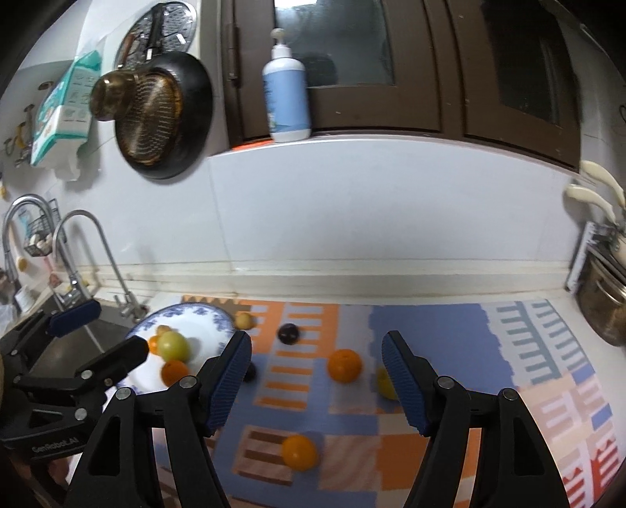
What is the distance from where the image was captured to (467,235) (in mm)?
326

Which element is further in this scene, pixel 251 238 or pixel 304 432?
pixel 251 238

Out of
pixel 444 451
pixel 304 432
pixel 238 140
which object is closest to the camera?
pixel 444 451

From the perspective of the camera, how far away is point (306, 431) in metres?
0.20

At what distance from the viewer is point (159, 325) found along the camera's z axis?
315 mm

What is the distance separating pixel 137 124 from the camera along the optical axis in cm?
24.5

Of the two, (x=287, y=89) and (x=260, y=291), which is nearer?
(x=287, y=89)

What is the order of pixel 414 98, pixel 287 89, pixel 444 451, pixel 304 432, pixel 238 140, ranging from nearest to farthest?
pixel 444 451, pixel 304 432, pixel 287 89, pixel 414 98, pixel 238 140

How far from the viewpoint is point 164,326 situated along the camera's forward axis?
0.32 meters

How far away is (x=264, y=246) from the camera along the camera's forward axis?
38.4cm

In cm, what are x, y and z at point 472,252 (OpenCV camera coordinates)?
(25.7, -2.8, 33.9)

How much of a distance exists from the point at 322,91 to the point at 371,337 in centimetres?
37.8

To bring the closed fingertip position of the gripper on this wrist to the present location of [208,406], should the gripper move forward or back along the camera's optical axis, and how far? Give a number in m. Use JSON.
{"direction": "back", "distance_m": 0.065}

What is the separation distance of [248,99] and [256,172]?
14.8 centimetres

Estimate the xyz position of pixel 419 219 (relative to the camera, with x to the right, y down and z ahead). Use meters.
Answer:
(0.151, -0.072, 0.327)

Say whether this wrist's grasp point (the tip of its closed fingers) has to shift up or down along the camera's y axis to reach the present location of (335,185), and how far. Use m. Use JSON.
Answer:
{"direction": "up", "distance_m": 0.153}

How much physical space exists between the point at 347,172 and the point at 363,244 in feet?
0.37

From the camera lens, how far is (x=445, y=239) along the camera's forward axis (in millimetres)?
336

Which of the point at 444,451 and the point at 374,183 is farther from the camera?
the point at 374,183

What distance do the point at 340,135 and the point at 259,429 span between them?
15.65 inches

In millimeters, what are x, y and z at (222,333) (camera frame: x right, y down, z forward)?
(-136, 94, 322)

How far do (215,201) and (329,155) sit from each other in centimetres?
19.2

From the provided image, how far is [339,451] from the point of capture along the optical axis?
181mm

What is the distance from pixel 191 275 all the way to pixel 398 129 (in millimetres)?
451

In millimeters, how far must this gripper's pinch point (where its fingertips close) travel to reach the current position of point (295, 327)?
188

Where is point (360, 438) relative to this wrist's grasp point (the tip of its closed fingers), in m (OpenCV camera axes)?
(0.041, 0.129, 0.062)

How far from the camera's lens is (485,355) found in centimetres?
25.0
